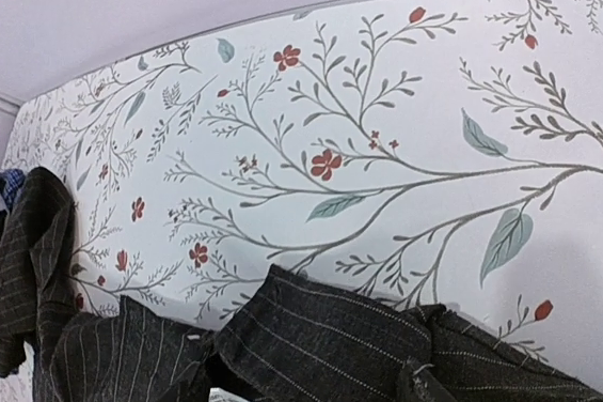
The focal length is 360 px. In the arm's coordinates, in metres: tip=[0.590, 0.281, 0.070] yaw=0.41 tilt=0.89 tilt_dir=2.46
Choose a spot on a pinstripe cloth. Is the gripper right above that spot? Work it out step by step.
Pinstripe cloth: pixel (339, 370)
Where the gripper would land: (350, 360)
Offset right in the image: about -0.004 m
Offset up in the image: about -0.004 m
Image right, in the arm's axes = (cos(yaw), sin(yaw)) = (cos(0.41), sin(0.41)) = (0.917, 0.399)
Image up, in the arm's axes = (-sin(yaw), cos(yaw)) = (-0.399, 0.917)
Move = offset right * image right + offset up * image up = -0.004 * (0.917, 0.399) + (-0.004) * (-0.399, 0.917) = (-0.002, -0.005) m
Target = tip + move = (0.590, 0.281) + (-0.002, -0.005) = (0.588, 0.276) m
Length of the move = sqrt((-0.002)^2 + (-0.005)^2) = 0.005 m
Lined up (within 0.02 m)? 0.005 < 0.02, so yes
